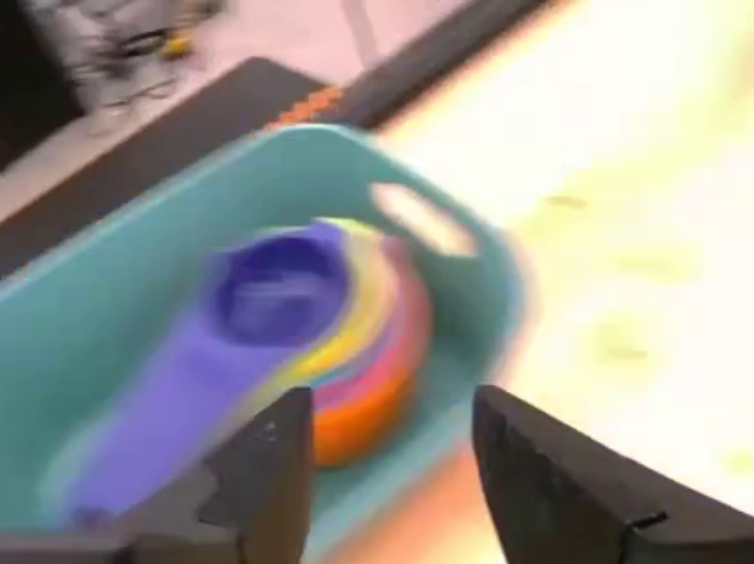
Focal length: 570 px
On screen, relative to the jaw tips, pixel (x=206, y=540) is lower.
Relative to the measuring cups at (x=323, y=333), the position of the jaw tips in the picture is lower.
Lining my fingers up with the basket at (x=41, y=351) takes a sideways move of 5.6 in to the left.
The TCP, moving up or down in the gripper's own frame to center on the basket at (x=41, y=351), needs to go 1.6 in down.
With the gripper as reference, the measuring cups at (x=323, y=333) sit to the left.
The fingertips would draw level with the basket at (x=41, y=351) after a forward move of 5.1 in.
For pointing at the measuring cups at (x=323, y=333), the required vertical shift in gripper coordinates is down.
